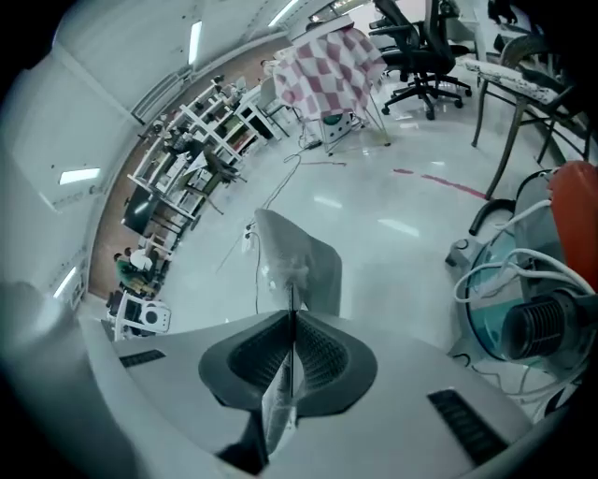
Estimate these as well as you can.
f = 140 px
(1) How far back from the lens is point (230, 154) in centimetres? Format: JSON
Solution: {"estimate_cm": 307.8}
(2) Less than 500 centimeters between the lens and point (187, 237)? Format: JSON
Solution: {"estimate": true}
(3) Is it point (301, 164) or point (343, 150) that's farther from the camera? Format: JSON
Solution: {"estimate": "point (301, 164)"}
